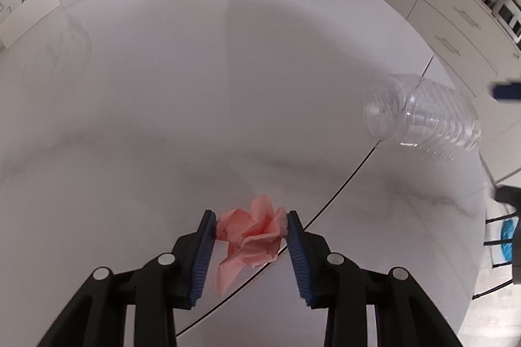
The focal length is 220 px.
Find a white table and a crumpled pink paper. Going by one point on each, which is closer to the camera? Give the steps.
White table: pixel (145, 111), depth: about 15.1 cm
Crumpled pink paper: pixel (251, 237), depth: about 9.2 cm
Comparison: 9.2 < 15.1
Closer to the camera: crumpled pink paper
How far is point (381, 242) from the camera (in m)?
0.126
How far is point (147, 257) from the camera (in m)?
0.113
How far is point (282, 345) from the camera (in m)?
0.099
